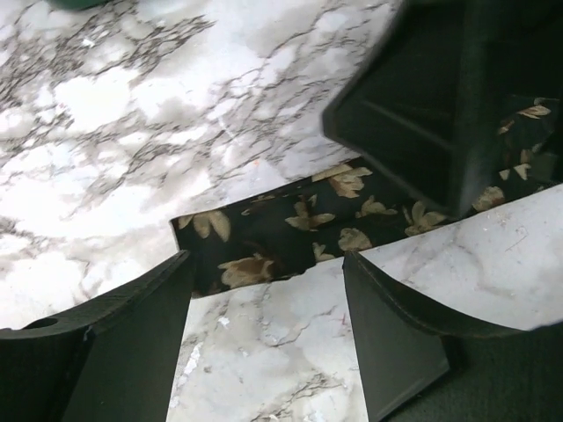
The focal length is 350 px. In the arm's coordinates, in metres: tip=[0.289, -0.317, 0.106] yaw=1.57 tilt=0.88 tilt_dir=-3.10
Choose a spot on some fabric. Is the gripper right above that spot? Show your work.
Fabric: pixel (266, 237)
Spot straight below the gripper: (276, 249)
Gap right in the image: about -0.006 m
Gap up in the image: about 0.007 m
Image right, in the arm's axes = (cos(yaw), sin(yaw)) = (cos(1.57), sin(1.57)) = (0.001, 1.000)
Image up, in the arm's axes = (-sin(yaw), cos(yaw)) = (-1.000, 0.001)
Move = gap right * image right + gap up * image up = -0.006 * (0.001, 1.000) + 0.007 * (-1.000, 0.001) = (-0.007, -0.006) m
New position = tip + move = (0.289, -0.317) + (-0.007, -0.006) = (0.282, -0.323) m
Distance to move = sqrt((-0.007)^2 + (-0.006)^2) = 0.009 m
Lined up (within 0.02 m)? 0.009 < 0.02, so yes
